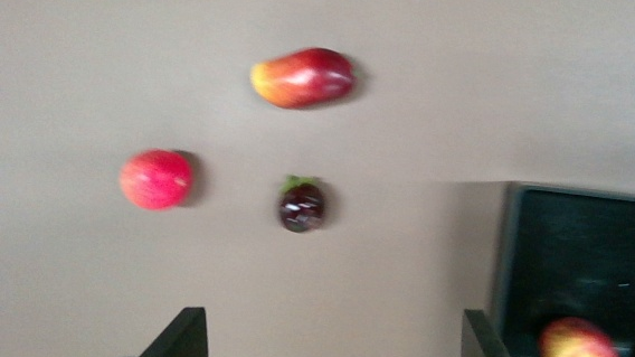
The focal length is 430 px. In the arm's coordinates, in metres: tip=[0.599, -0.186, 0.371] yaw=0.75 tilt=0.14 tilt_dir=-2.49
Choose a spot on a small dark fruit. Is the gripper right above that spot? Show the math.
Small dark fruit: pixel (303, 205)
Where the gripper would land: (397, 195)
Gap right in the picture ≈ -0.105 m
Gap up in the picture ≈ -0.004 m
Picture right, in the arm's axes = (cos(yaw), sin(yaw)) = (cos(0.75), sin(0.75)) = (0.732, 0.682)
Picture up, in the arm's axes = (-sin(yaw), cos(yaw)) = (-0.682, 0.732)
Move = gap right × picture right + gap up × picture up = -0.105 × (0.732, 0.682) + (-0.004) × (-0.682, 0.732) = (-0.074, -0.075) m
New position = tip + move = (0.599, -0.186) + (-0.074, -0.075) = (0.525, -0.261) m
Length of the move = √((-0.074)² + (-0.075)²) = 0.105 m
Lined up (within 0.02 m)? 0.105 ≥ 0.02, so no
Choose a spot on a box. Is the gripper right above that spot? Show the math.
Box: pixel (583, 231)
Where the gripper would land: (397, 195)
Gap right in the picture ≈ 0.218 m
Gap up in the picture ≈ -0.043 m
Picture right, in the arm's axes = (cos(yaw), sin(yaw)) = (cos(0.75), sin(0.75)) = (0.732, 0.682)
Picture up, in the arm's axes = (-sin(yaw), cos(yaw)) = (-0.682, 0.732)
Move = gap right × picture right + gap up × picture up = 0.218 × (0.732, 0.682) + (-0.043) × (-0.682, 0.732) = (0.189, 0.117) m
New position = tip + move = (0.599, -0.186) + (0.189, 0.117) = (0.788, -0.069) m
Length of the move = √(0.189² + 0.117²) = 0.222 m
Lined up (within 0.02 m)? 0.222 ≥ 0.02, so no
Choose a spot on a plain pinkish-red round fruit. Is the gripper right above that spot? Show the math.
Plain pinkish-red round fruit: pixel (155, 180)
Where the gripper would land: (397, 195)
Gap right in the picture ≈ -0.282 m
Gap up in the picture ≈ 0.026 m
Picture right, in the arm's axes = (cos(yaw), sin(yaw)) = (cos(0.75), sin(0.75)) = (0.732, 0.682)
Picture up, in the arm's axes = (-sin(yaw), cos(yaw)) = (-0.682, 0.732)
Move = gap right × picture right + gap up × picture up = -0.282 × (0.732, 0.682) + 0.026 × (-0.682, 0.732) = (-0.224, -0.173) m
New position = tip + move = (0.599, -0.186) + (-0.224, -0.173) = (0.375, -0.359) m
Length of the move = √((-0.224)² + (-0.173)²) = 0.283 m
Lined up (within 0.02 m)? 0.283 ≥ 0.02, so no
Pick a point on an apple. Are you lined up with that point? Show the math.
Apple: pixel (580, 353)
Where the gripper would land: (397, 195)
Gap right in the picture ≈ 0.197 m
Gap up in the picture ≈ -0.162 m
Picture right, in the arm's axes = (cos(yaw), sin(yaw)) = (cos(0.75), sin(0.75)) = (0.732, 0.682)
Picture up, in the arm's axes = (-sin(yaw), cos(yaw)) = (-0.682, 0.732)
Move = gap right × picture right + gap up × picture up = 0.197 × (0.732, 0.682) + (-0.162) × (-0.682, 0.732) = (0.255, 0.016) m
New position = tip + move = (0.599, -0.186) + (0.255, 0.016) = (0.854, -0.170) m
Length of the move = √(0.255² + 0.016²) = 0.256 m
Lined up (within 0.02 m)? 0.256 ≥ 0.02, so no
